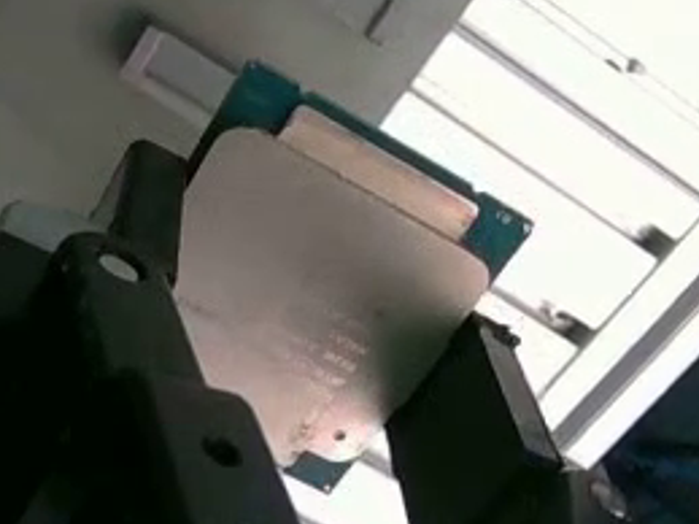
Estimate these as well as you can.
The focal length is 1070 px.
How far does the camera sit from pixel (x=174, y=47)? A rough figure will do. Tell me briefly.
Roughly 30cm from the viewpoint.

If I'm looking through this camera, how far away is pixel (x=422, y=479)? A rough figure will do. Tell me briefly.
About 14cm from the camera.

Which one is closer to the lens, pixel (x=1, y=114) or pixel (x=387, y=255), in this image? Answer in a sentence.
Pixel (x=387, y=255) is closer.

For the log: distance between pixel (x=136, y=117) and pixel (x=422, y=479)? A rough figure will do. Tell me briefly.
21cm

